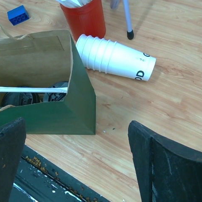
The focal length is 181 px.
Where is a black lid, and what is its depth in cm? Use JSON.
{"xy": [20, 99], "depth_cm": 40.4}
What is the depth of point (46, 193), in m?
0.453
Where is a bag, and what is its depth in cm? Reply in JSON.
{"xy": [45, 115], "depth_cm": 29.8}
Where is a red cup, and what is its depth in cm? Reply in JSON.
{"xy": [86, 19], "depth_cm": 46.0}
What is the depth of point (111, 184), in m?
0.429
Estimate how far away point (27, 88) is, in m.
0.342
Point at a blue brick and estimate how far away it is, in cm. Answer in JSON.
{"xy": [18, 14], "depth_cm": 62.1}
